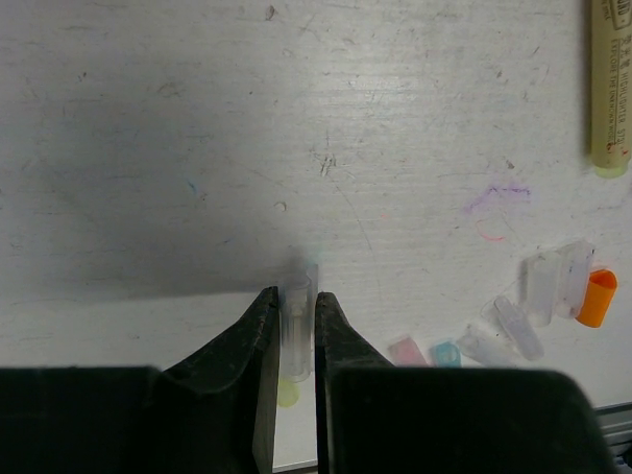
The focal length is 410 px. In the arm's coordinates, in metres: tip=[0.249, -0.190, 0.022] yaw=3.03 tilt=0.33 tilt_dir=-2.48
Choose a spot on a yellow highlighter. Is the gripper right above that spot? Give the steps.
Yellow highlighter: pixel (616, 18)
Spot straight below the gripper: (297, 288)
Error right in the image ~ 0.087 m
Error up in the image ~ 0.087 m
Image right, in the arm's axes = (cos(yaw), sin(yaw)) = (cos(3.03), sin(3.03)) = (-0.994, 0.111)
Image up, in the arm's axes = (-sin(yaw), cos(yaw)) = (-0.111, -0.994)
Move = error right * image right + error up * image up = 0.087 * (-0.994, 0.111) + 0.087 * (-0.111, -0.994) = (-0.096, -0.077) m
Target = tip + move = (0.249, -0.190) + (-0.096, -0.077) = (0.153, -0.267) m
Length of the move = sqrt((-0.096)**2 + (-0.077)**2) = 0.123 m
Lined up (within 0.02 m)? 0.123 >= 0.02, so no
